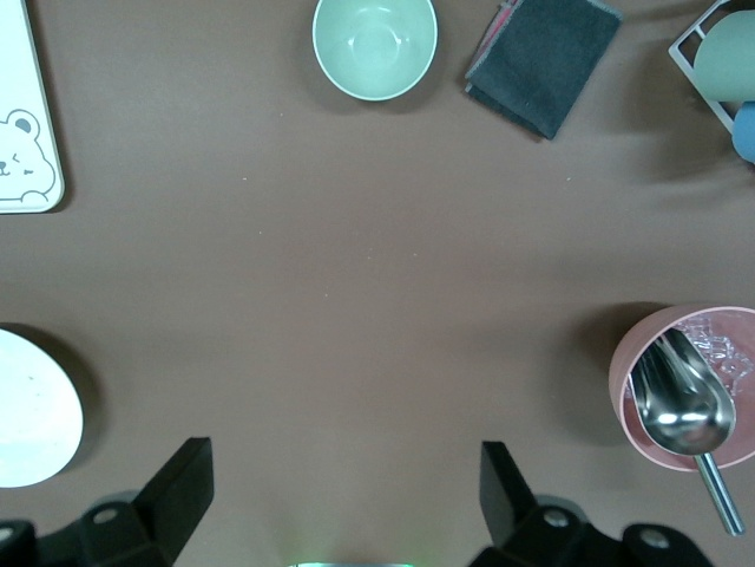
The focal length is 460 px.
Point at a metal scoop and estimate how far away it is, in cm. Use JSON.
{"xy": [685, 406], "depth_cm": 50.2}
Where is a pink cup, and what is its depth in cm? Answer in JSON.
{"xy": [733, 324], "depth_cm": 52.0}
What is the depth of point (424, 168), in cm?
50.9
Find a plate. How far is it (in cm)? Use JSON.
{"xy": [40, 406], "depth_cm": 58.0}
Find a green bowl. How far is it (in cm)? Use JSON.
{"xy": [373, 44], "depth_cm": 46.6}
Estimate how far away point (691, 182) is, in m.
0.512
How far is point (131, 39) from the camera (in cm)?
47.6
